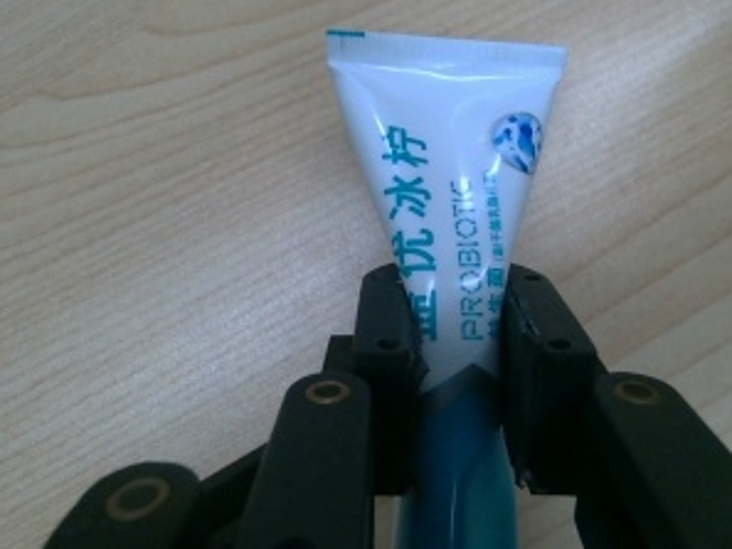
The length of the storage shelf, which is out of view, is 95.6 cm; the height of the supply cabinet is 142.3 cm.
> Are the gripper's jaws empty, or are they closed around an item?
Closed around an item
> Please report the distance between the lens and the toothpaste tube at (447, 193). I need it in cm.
8.3 cm
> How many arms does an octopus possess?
Eight arms
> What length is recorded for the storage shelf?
The recorded length of the storage shelf is 95.6 cm.
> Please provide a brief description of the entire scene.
A black two-fingered gripper extends from the bottom of the view over a light wood-grain surface. Between its jaws is a white and teal tube printed with Chinese characters and English lettering. The surrounding surface is otherwise clear of objects.
